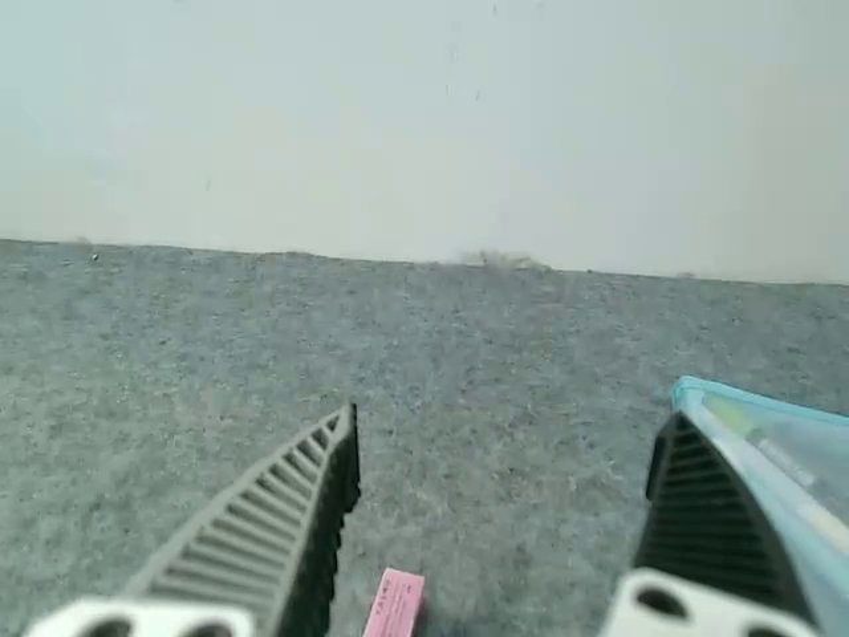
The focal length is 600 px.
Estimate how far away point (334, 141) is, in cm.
44.1
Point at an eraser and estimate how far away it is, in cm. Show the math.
Location: (395, 604)
Edge pixels: (374, 600), (418, 614)
Apparent size = sqrt((418 - 374)^2 + (614 - 600)^2) = 46 px
Actual size: about 1.5 cm
Distance = focal length * actual size / apparent size = 600 * 1.5 / 46 = 19.6 cm
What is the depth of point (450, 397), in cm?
30.1
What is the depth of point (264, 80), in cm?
42.7
